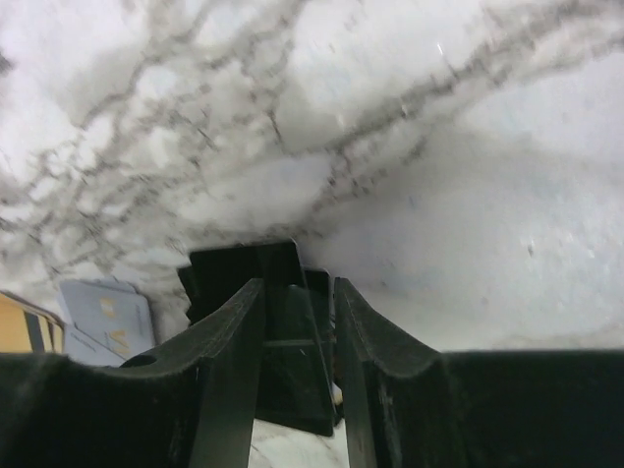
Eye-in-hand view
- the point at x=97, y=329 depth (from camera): 8 in.
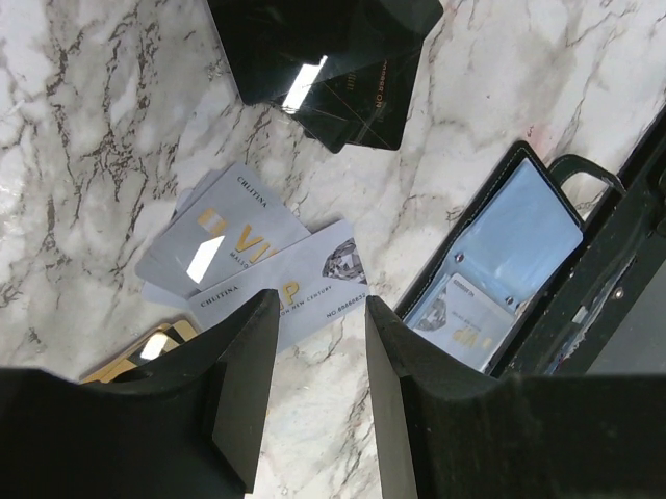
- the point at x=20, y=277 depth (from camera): 6 in.
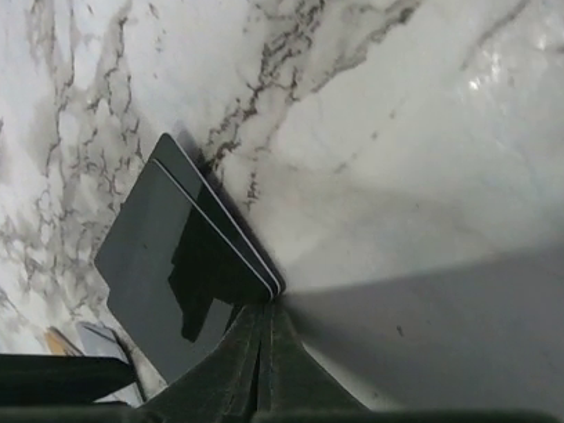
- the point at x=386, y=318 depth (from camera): 5 in.
